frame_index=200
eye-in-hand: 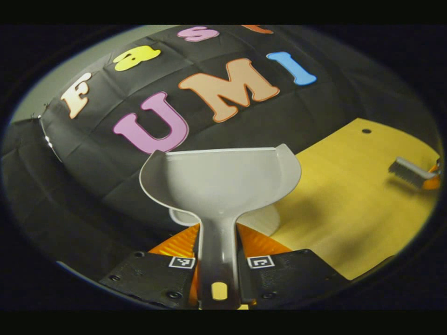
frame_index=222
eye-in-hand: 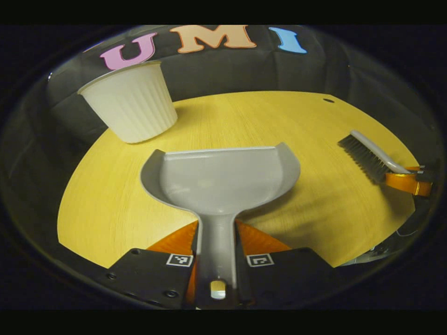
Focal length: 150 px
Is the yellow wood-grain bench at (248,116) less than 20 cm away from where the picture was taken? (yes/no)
No
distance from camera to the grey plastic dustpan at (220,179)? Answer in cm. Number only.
19
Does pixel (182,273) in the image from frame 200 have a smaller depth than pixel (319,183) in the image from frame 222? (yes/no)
Yes
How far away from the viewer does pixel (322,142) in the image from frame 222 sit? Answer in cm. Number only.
23
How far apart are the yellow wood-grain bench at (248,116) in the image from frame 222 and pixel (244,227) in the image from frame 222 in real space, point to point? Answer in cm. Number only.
28
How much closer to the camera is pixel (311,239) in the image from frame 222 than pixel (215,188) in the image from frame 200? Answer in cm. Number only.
6
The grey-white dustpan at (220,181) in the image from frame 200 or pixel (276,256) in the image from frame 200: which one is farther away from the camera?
grey-white dustpan at (220,181) in the image from frame 200
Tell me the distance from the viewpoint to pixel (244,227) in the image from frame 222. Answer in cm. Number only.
12
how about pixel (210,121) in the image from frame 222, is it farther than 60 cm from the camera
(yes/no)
No
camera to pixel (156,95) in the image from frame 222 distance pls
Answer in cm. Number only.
24
